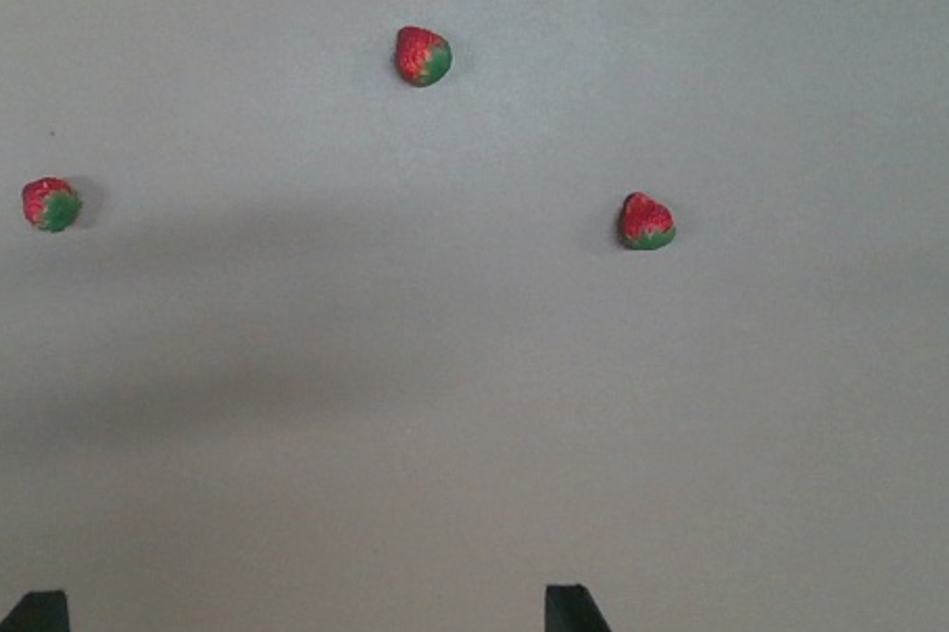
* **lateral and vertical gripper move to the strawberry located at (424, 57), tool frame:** 5.1 centimetres right / 16.9 centimetres up
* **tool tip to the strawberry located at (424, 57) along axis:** 33.2 centimetres
